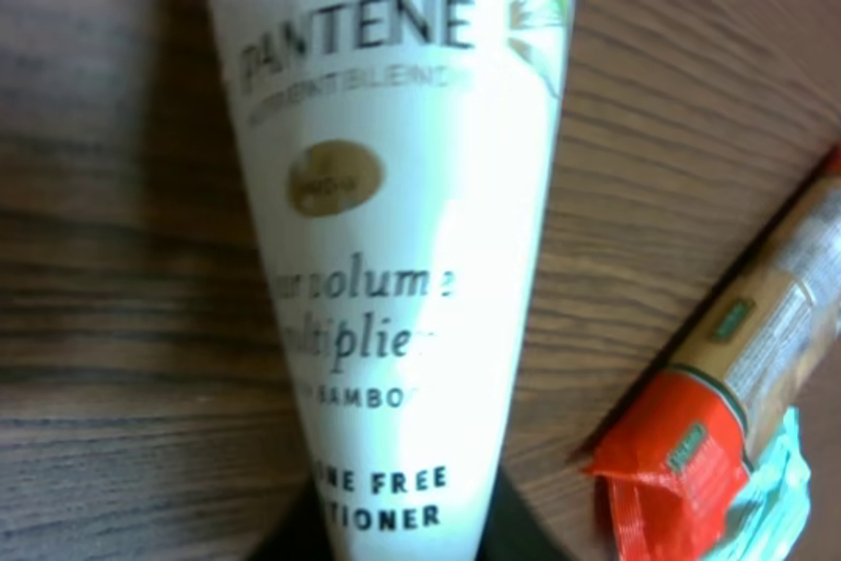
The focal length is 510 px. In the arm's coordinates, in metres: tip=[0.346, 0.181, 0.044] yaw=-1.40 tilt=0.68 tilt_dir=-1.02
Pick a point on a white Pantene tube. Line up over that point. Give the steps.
White Pantene tube: pixel (397, 92)
Where the gripper would land: (298, 382)
Offset right in the picture ~ -0.020 m (measured parallel to the ground, though from here the point appears right of the landing spot)
Offset up in the picture ~ 0.061 m
Picture right, in the arm's axes = (cos(yaw), sin(yaw)) = (cos(-1.40), sin(-1.40)) = (0.170, -0.985)
Picture up, in the arm's axes = (-sin(yaw), cos(yaw)) = (0.985, 0.170)
Move = offset right * picture right + offset up * picture up = -0.020 * (0.170, -0.985) + 0.061 * (0.985, 0.170) = (0.057, 0.030) m
Goal = tip + move = (0.346, 0.181) + (0.057, 0.030) = (0.403, 0.211) m
Length of the move = sqrt(0.057**2 + 0.030**2) = 0.064 m
Lined up already (within 0.02 m)? 0.064 >= 0.02, so no
